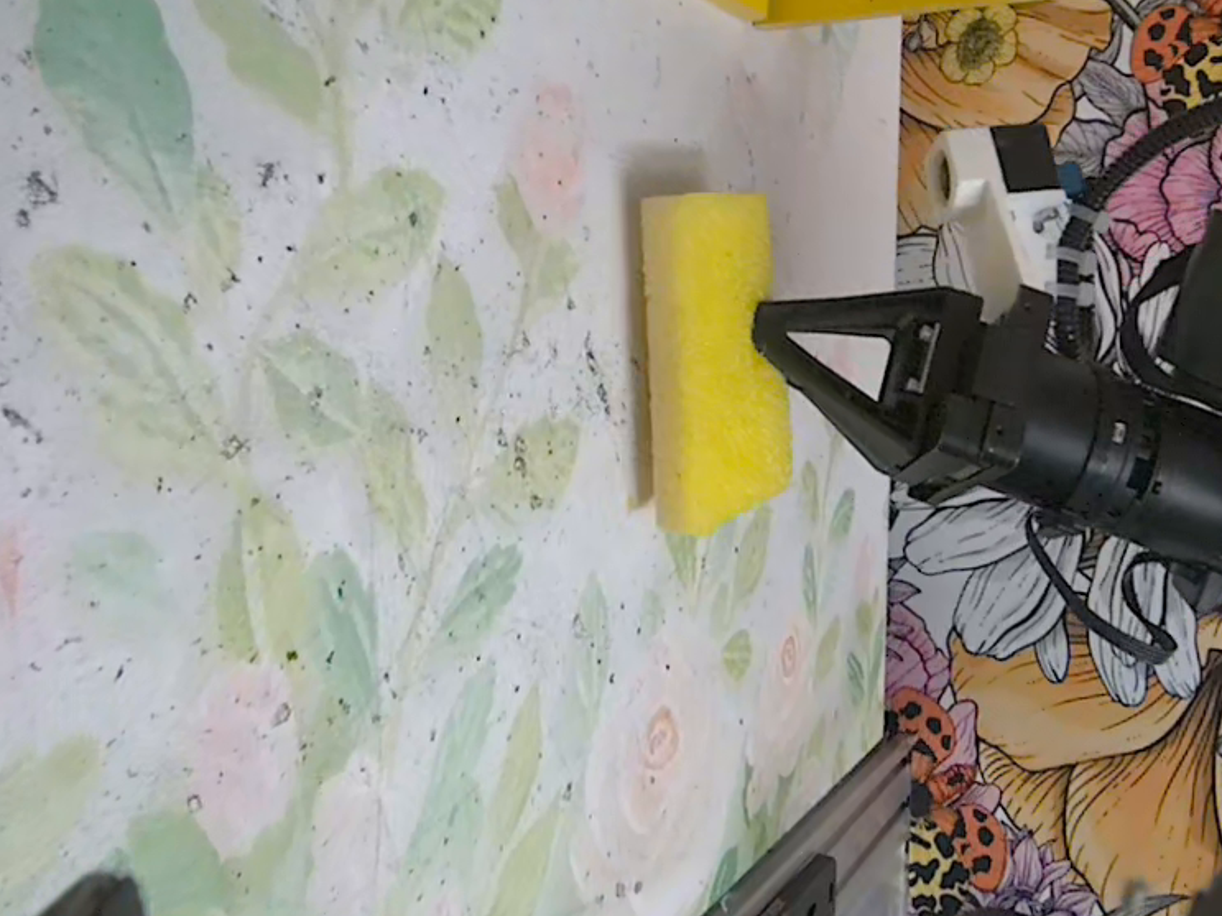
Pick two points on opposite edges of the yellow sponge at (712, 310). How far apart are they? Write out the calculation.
Physical size: about 12.4 cm
Edge pixels: (705, 195), (726, 521)
Apparent size = sqrt((726 - 705)^2 + (521 - 195)^2) = 327 px
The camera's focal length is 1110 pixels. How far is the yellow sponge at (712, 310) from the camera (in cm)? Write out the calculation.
Distance from the camera = focal length * physical size / apparent size = 1110 * 12.4 / 327 = 42.1 cm
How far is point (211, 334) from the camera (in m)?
0.239
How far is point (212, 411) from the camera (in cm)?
24.0
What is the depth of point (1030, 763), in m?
0.791
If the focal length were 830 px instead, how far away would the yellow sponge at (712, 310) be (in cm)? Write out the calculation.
Distance from the camera = focal length * physical size / apparent size = 830 * 12.4 / 327 = 31.5 cm
